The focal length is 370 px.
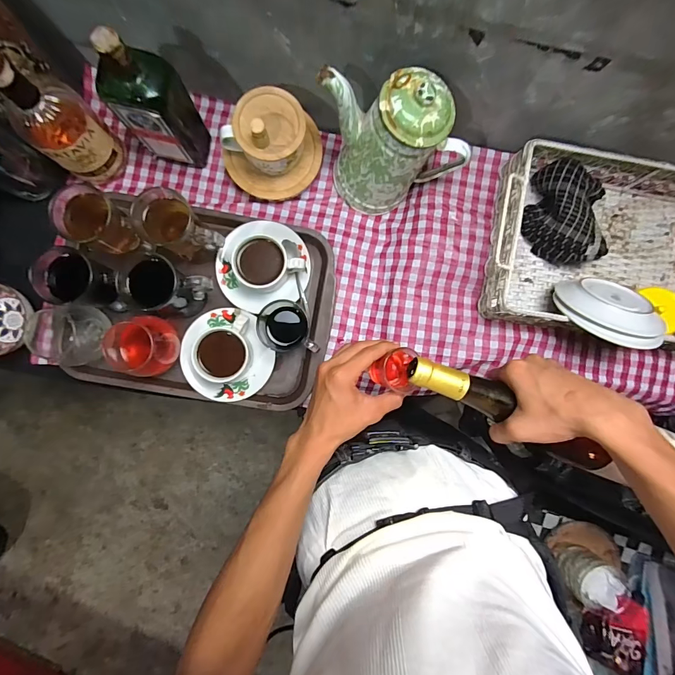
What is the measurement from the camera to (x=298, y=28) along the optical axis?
1.431ft

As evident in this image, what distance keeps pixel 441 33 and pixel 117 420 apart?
52.36 inches

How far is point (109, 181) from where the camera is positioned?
588mm

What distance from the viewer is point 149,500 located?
49.17 inches

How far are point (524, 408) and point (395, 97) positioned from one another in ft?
1.221

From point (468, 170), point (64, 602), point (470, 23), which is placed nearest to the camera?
point (470, 23)

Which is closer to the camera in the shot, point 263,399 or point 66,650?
point 263,399

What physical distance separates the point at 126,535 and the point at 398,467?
1.231 m

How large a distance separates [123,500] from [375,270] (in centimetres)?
119.7

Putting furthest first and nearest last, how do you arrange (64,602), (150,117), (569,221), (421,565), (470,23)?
(64,602) → (569,221) → (150,117) → (470,23) → (421,565)

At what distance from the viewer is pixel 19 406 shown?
1.201m

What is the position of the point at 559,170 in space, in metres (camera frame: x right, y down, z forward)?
(0.327, -0.246, 0.537)

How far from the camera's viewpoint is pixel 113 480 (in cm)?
122.9

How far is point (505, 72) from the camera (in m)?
0.447

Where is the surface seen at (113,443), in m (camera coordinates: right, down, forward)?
(-0.749, 0.354, 1.221)

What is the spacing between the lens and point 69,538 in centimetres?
119.7

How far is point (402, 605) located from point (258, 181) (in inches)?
22.30

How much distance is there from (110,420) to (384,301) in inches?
42.77

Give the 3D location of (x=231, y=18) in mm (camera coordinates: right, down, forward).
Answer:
(-127, -382, 437)

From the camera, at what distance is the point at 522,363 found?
364 millimetres

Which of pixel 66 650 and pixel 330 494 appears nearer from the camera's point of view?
pixel 330 494

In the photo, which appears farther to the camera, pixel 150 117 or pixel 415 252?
pixel 415 252

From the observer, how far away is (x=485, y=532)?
0.359 m
